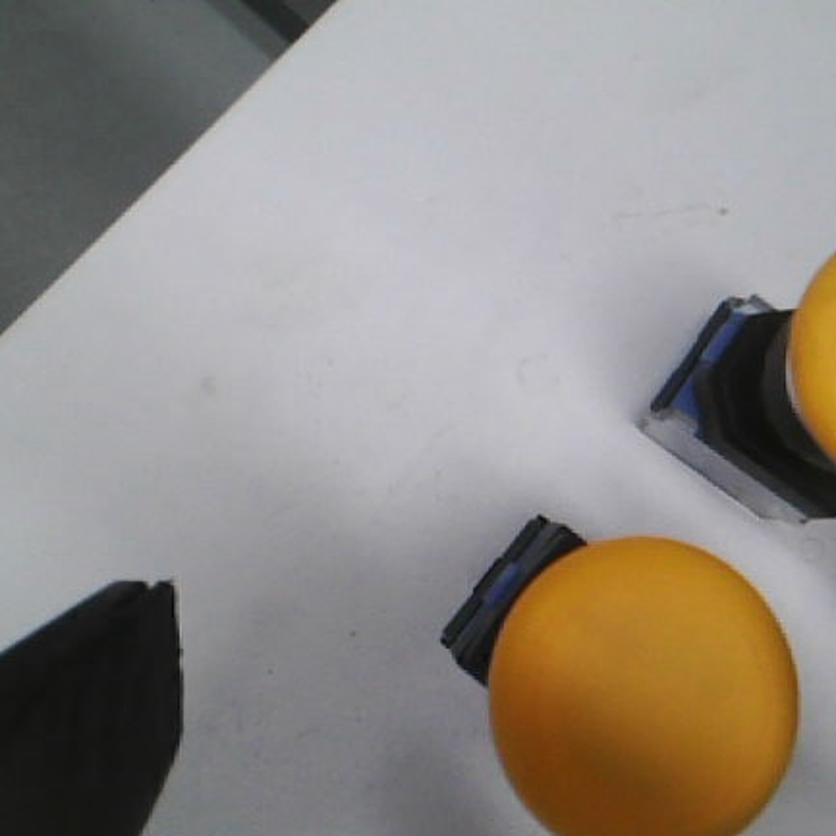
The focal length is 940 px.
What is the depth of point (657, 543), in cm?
12.1
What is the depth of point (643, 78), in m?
0.208
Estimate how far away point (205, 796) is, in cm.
18.0
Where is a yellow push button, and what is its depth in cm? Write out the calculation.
Location: (645, 680)
Opposite edges: (491, 700), (796, 700)
Span in pixels = 796 − 491 = 305 px
True span ≈ 3.8 cm
Depth = focal length × true span ÷ span in pixels = 940 × 3.8 ÷ 305 = 11.7 cm
